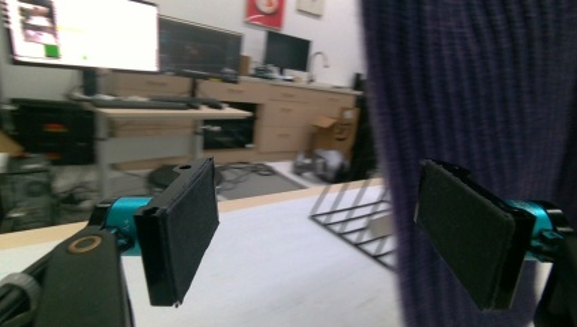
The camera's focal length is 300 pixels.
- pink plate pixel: no pink plate in this image
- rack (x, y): <354, 218>
